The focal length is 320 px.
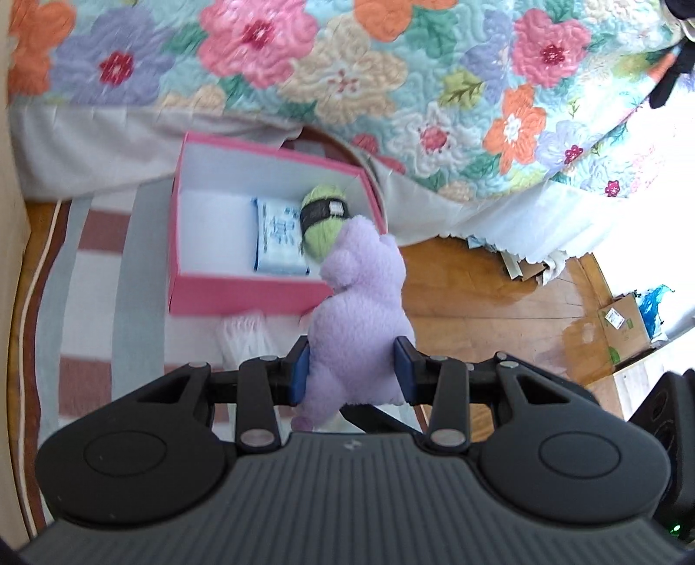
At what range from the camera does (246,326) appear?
366 millimetres

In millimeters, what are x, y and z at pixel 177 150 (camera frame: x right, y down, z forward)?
(-254, -175, 409)

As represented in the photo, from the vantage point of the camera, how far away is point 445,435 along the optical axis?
0.061 metres

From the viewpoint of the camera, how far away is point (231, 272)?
1.361 ft

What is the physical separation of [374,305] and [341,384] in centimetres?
4.0

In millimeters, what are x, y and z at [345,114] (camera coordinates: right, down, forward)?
(-6, -221, 427)

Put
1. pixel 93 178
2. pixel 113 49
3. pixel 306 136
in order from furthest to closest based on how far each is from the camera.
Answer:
pixel 306 136 → pixel 93 178 → pixel 113 49

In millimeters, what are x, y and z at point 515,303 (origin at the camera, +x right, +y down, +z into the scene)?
(490, 100, 867)

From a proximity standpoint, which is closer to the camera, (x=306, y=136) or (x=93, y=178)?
(x=93, y=178)

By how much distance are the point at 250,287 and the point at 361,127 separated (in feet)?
0.937

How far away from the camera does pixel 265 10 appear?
299mm

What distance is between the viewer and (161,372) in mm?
303

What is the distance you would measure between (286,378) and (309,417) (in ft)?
0.120

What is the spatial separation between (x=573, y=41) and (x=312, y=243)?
531 mm

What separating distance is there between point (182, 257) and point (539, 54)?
23.89 inches

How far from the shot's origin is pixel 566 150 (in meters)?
0.483

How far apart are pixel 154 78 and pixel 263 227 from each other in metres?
0.267

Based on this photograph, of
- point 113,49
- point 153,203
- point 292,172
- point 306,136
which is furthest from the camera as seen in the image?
point 306,136

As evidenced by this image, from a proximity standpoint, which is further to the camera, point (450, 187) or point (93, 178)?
point (450, 187)

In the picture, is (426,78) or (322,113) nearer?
(426,78)

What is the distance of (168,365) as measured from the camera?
1.021 ft

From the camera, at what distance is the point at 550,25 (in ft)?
0.986

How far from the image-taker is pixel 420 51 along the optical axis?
0.328 m
